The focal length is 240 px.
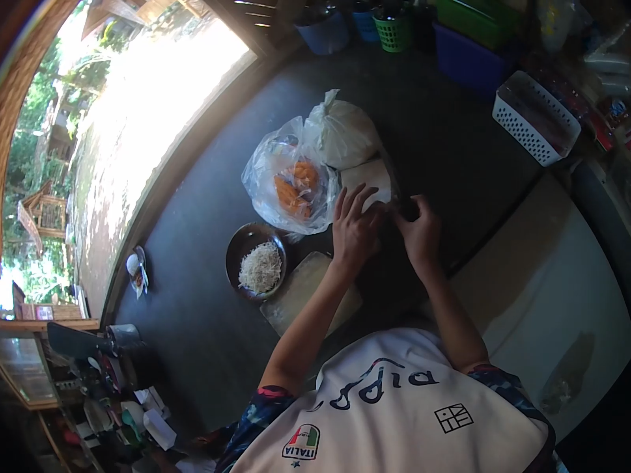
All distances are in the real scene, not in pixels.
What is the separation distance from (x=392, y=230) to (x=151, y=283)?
0.908 meters

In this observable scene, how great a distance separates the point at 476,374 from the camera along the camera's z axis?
29.0cm

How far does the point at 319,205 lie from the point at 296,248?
112 mm

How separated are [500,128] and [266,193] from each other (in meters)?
0.549

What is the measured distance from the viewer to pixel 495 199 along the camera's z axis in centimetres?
39.3

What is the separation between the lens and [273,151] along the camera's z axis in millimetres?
575

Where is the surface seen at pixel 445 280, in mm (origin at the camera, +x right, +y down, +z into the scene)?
(237, 81, 394)

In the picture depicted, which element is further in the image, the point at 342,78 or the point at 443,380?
the point at 342,78

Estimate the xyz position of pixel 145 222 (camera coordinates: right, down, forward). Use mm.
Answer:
(-692, -59, 807)

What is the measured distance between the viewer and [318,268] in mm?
521

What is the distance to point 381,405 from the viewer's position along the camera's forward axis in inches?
9.68

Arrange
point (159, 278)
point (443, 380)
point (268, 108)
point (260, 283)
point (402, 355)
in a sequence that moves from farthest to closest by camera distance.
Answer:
point (159, 278) → point (268, 108) → point (260, 283) → point (402, 355) → point (443, 380)

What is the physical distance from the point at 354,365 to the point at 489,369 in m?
0.248

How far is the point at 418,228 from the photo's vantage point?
1.291 feet

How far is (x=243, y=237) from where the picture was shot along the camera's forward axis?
0.597 metres

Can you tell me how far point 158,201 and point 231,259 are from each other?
48.6 centimetres

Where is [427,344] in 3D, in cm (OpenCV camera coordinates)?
(21.0, 20.8, 39.5)

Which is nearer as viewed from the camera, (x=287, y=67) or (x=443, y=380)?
(x=443, y=380)

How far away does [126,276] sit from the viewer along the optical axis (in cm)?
86.7

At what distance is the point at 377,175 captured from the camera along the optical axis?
46.7cm

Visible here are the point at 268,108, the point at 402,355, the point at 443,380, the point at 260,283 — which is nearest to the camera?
the point at 443,380

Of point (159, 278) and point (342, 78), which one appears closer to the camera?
point (342, 78)

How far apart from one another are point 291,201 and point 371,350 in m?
0.354
